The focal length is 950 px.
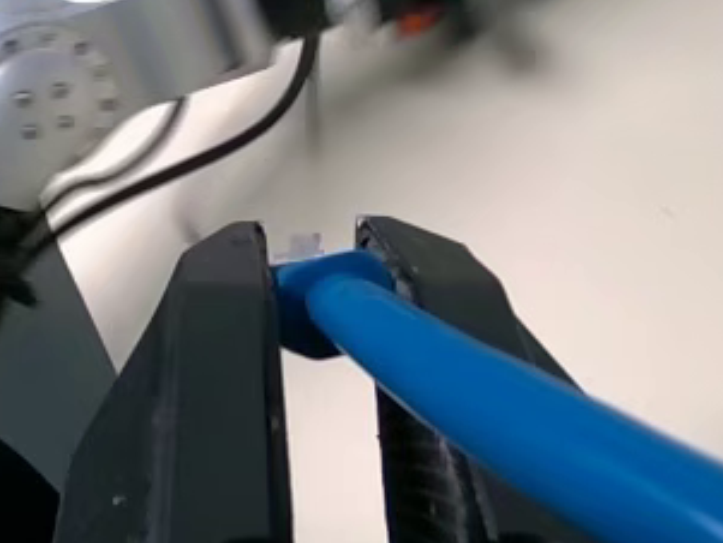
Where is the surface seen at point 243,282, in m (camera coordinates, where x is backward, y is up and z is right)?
(-0.079, -0.001, -0.010)

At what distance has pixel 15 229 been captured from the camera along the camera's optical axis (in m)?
0.33

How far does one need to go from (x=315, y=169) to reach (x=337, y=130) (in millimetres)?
17

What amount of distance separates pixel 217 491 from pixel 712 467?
1.12 inches

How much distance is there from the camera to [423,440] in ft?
0.24

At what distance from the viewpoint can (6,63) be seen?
28.8cm

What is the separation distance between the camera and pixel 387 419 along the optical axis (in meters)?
0.08

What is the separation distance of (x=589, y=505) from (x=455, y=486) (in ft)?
0.04

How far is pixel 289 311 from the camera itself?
0.283 feet

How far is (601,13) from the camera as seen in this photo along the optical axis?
311 millimetres

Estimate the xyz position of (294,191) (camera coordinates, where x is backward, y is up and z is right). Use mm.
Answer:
(-361, 31, -26)

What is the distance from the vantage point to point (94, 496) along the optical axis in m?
0.06

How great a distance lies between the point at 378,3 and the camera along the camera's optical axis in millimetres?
311

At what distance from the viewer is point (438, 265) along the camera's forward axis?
86 mm

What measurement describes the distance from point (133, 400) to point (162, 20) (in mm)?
257

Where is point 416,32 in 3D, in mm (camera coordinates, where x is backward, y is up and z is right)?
(-364, 92, 21)

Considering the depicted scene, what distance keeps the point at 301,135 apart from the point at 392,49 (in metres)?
0.05

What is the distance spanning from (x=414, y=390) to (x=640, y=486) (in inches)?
0.63
